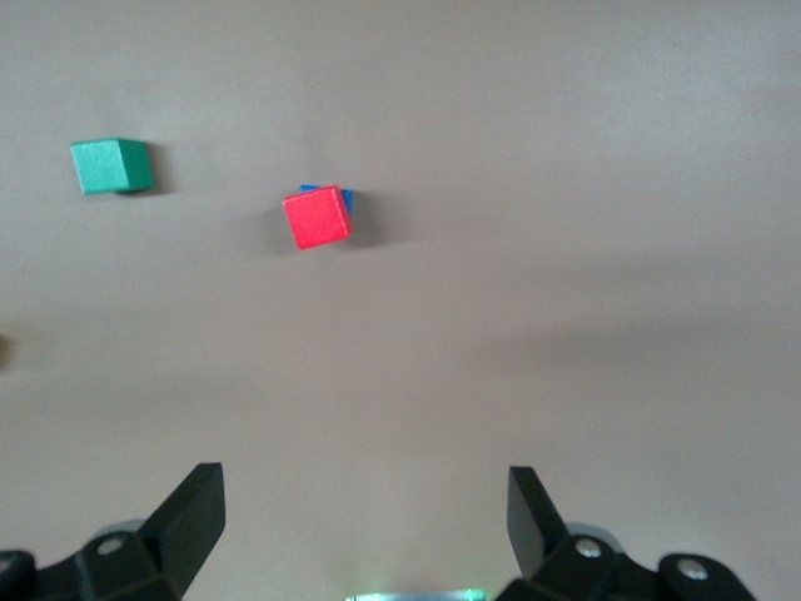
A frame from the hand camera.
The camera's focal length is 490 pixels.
required jaw opening for the red block ... 52 mm
